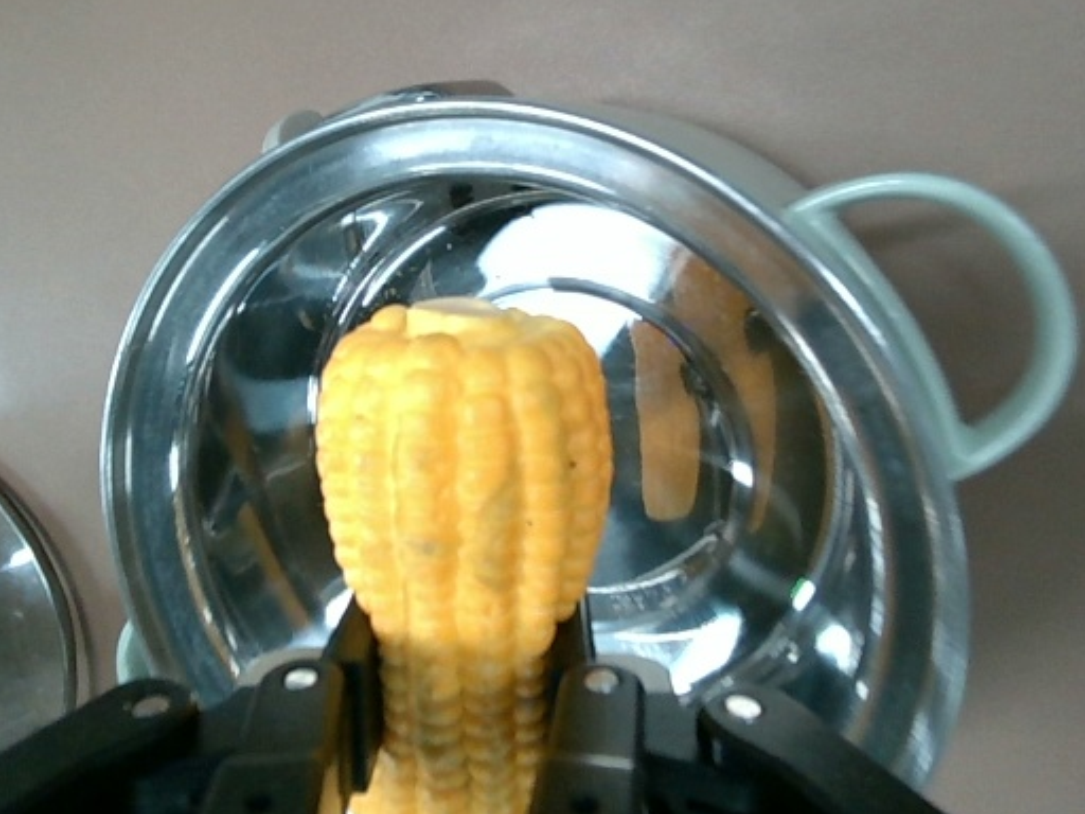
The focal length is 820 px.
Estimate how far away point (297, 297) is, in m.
0.266
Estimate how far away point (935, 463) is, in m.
0.168
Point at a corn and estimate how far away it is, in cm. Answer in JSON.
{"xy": [463, 408], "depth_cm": 12.0}
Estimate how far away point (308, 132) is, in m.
0.207
